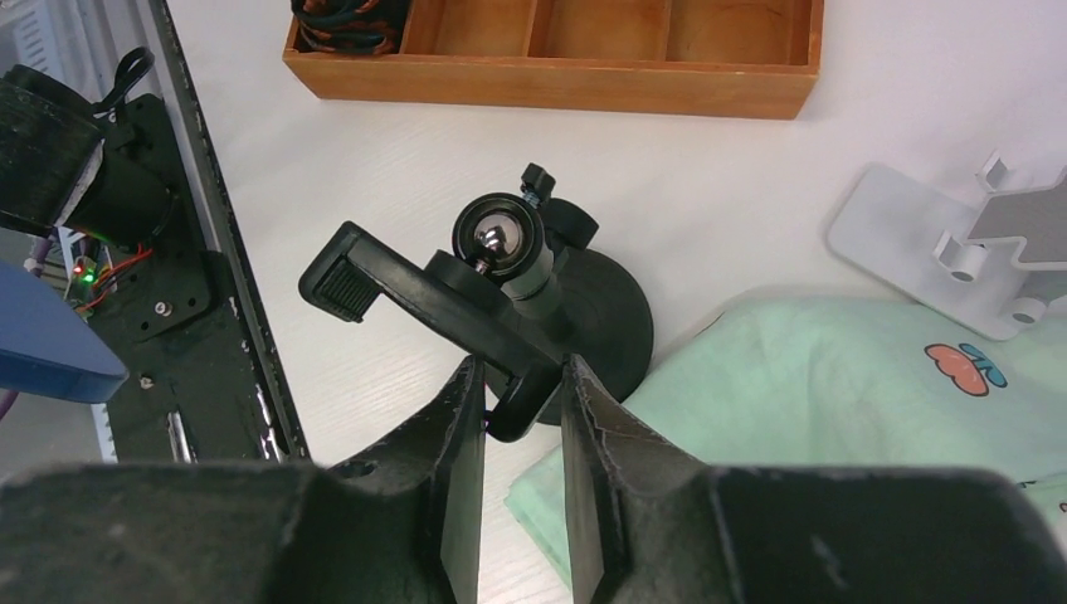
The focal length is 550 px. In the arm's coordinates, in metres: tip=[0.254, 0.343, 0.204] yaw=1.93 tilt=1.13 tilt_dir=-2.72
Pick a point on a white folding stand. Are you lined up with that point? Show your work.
White folding stand: at (975, 261)
Where the gripper would land if it went straight down: (524, 364)
Gap right in the picture ~ 0.204 m
Gap up in the picture ~ 0.065 m
Picture right, in the arm's axes = (cos(yaw), sin(yaw)) = (cos(1.93), sin(1.93)) = (-0.352, 0.936)
Picture up, in the arm's axes = (-sin(yaw), cos(yaw)) = (-0.936, -0.352)
Move = gap right * picture right + gap up * picture up = 0.204 * (-0.352, 0.936) + 0.065 * (-0.936, -0.352) = (-0.133, 0.168) m
New position = tip + move = (0.254, 0.343) + (-0.133, 0.168) = (0.121, 0.511) m
Length of the move = sqrt((-0.133)**2 + 0.168**2) = 0.214 m
Lined up (within 0.02 m)? 0.214 >= 0.02, so no
